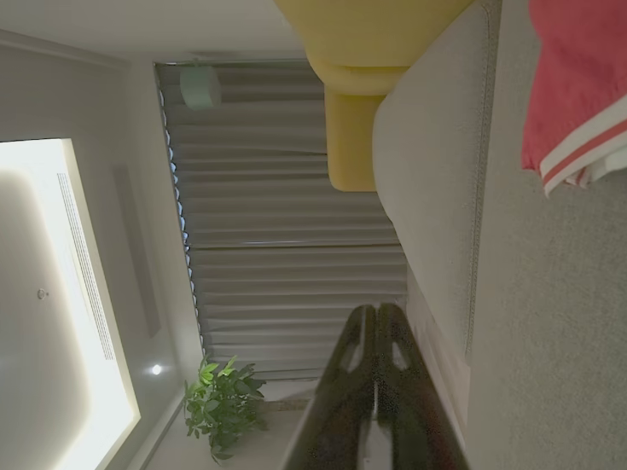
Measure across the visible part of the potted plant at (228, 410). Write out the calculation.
True span ~ 61.4 cm
Opposite edges: (184, 412), (260, 409)
Span in the image = sqrt((260 - 184)**2 + (412 - 409)**2) = 76 px
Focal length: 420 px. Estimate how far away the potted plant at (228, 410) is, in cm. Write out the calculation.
Depth = focal length * true span / span in the image = 420 * 61.4 / 76 = 339.3 cm
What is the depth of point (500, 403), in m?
0.333
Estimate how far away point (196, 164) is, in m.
3.575
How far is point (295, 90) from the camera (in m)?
3.409
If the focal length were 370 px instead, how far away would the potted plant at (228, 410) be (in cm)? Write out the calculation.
Depth = focal length * true span / span in the image = 370 * 61.4 / 76 = 298.9 cm
